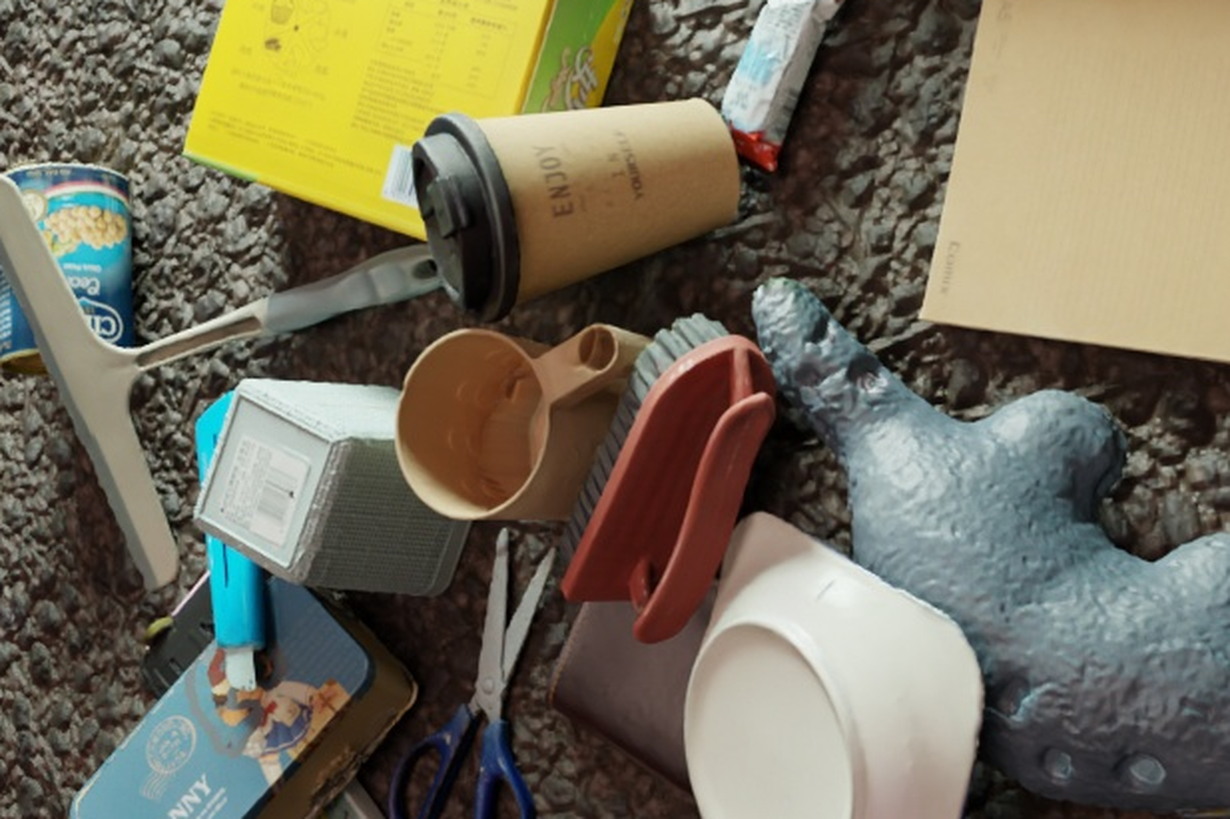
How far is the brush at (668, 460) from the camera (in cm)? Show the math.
Edge pixels: (759, 349), (634, 639)
Actual size across the view ≈ 13.3 cm
Size in the image = sqrt((759 - 634)^2 + (639 - 349)^2) = 316 px
Focal length ≈ 1830 px
Depth = focal length * actual size / size in the image = 1830 * 13.3 / 316 = 77.0 cm
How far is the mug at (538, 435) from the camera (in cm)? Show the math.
Edge pixels: (395, 414), (614, 413)
Actual size across the view ≈ 9.9 cm
Size in the image = sqrt((614 - 395)^2 + (414 - 413)^2) = 219 px
Depth = focal length * actual size / size in the image = 1830 * 9.9 / 219 = 82.7 cm
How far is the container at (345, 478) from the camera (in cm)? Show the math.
Edge pixels: (194, 522), (468, 523)
Actual size across the view ≈ 13.4 cm
Size in the image = sqrt((468 - 194)^2 + (523 - 522)^2) = 274 px
Depth = focal length * actual size / size in the image = 1830 * 13.4 / 274 = 89.5 cm
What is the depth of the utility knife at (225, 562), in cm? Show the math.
Edge pixels: (218, 399), (248, 690)
Actual size across the view ≈ 14.8 cm
Size in the image = sqrt((248 - 218)^2 + (690 - 399)^2) = 293 px
Depth = focal length * actual size / size in the image = 1830 * 14.8 / 293 = 92.4 cm
